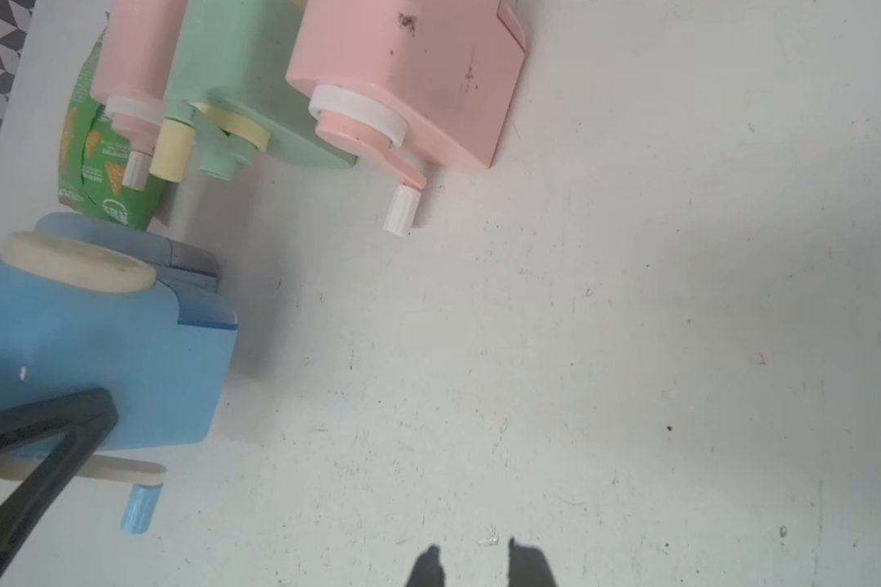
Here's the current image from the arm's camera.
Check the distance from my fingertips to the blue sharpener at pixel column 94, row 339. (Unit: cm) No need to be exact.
about 17 cm
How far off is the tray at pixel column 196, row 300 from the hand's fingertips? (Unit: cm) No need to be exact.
about 19 cm
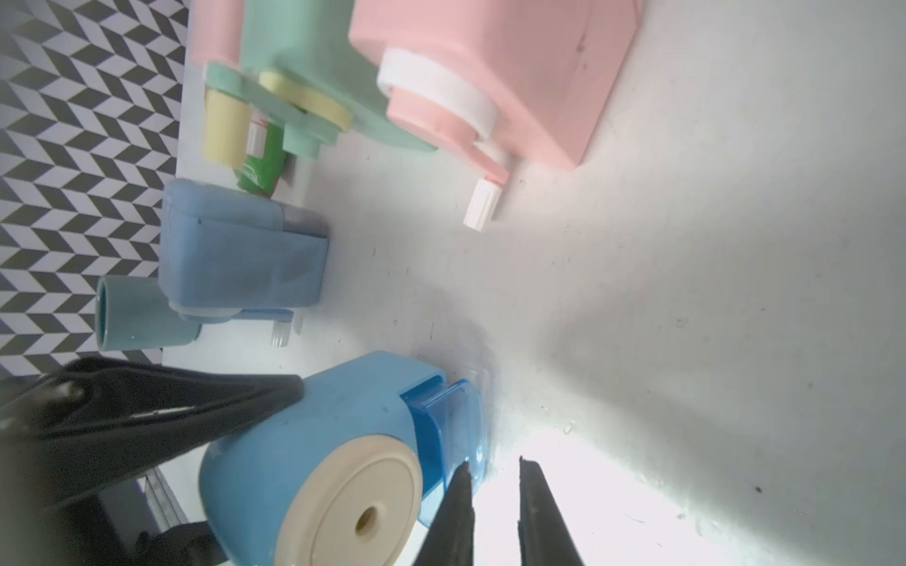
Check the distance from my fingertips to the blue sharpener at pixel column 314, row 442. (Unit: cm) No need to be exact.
about 6 cm
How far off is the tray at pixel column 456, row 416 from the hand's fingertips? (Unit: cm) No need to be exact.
about 5 cm
